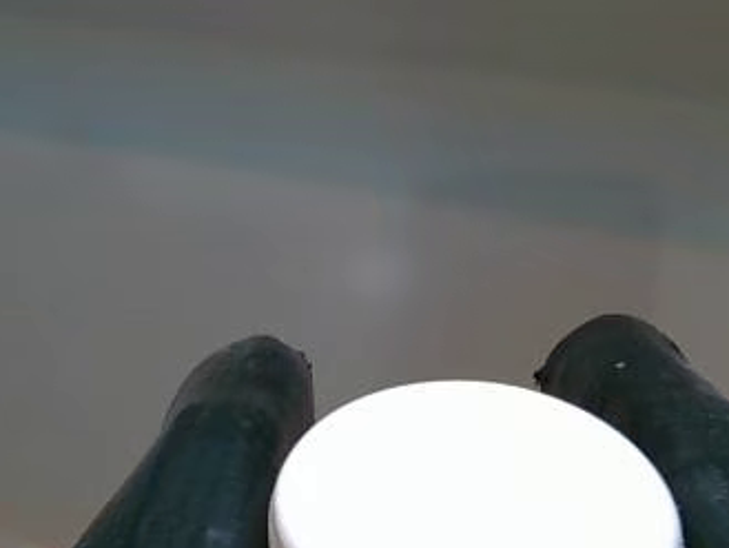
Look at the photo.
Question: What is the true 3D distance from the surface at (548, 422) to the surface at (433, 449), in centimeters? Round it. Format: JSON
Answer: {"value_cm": 1}

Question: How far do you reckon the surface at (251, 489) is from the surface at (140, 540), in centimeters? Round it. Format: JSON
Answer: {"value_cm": 1}

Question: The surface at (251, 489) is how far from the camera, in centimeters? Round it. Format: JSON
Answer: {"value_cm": 7}

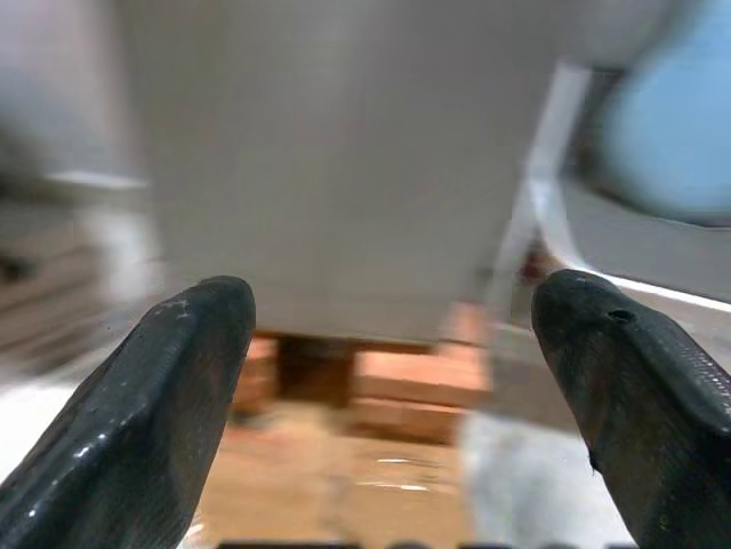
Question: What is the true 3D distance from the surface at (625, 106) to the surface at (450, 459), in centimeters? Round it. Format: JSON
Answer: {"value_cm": 67}

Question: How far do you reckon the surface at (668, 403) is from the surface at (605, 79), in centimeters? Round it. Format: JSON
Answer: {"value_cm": 90}

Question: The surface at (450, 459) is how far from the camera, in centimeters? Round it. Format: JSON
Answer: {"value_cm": 83}

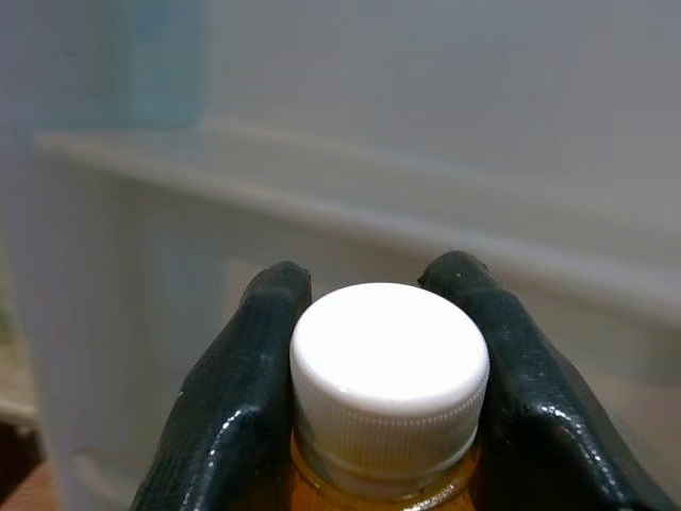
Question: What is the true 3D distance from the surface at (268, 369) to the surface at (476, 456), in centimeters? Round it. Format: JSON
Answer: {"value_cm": 3}

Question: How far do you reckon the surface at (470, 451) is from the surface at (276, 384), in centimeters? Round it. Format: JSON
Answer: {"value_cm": 3}

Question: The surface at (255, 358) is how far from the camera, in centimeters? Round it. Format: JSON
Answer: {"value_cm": 6}

